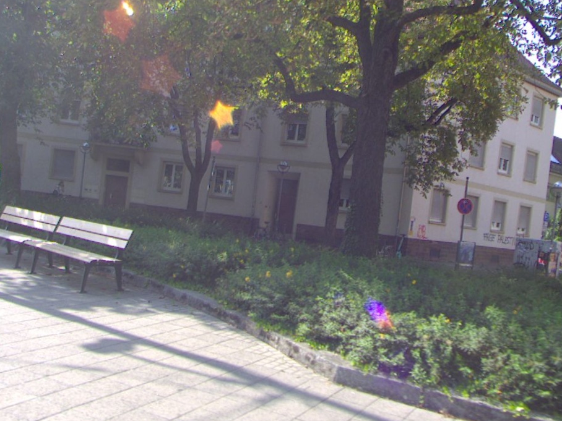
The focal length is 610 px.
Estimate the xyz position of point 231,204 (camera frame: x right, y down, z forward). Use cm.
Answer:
(-262, -32, 3233)

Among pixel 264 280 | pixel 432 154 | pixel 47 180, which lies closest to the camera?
pixel 264 280

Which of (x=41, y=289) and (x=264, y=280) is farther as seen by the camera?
(x=41, y=289)

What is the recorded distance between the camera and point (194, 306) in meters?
7.50

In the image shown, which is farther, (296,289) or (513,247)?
(513,247)

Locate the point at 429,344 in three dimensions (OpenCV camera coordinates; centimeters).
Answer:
(119, 104, 490)

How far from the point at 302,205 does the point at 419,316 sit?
82.5 feet

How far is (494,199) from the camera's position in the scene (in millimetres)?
32527

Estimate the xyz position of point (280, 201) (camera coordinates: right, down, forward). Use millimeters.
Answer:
(-22, -379, 28651)

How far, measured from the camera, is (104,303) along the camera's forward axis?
24.6 ft

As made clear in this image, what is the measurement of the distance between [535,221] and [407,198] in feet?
37.2

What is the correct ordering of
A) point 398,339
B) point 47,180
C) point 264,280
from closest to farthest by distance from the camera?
point 398,339, point 264,280, point 47,180

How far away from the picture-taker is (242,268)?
9062 mm

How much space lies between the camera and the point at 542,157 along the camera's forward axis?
35.5 meters

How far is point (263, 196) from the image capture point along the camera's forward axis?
31.8 meters

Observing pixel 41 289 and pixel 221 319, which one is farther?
pixel 41 289

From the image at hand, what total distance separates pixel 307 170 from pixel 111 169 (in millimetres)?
11645

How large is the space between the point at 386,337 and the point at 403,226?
77.7 feet

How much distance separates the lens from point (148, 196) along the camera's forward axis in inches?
1319

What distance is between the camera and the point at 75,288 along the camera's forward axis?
831cm

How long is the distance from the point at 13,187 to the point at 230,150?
1501cm

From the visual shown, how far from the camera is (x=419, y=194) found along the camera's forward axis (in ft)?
93.7

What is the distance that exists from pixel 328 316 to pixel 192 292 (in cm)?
294
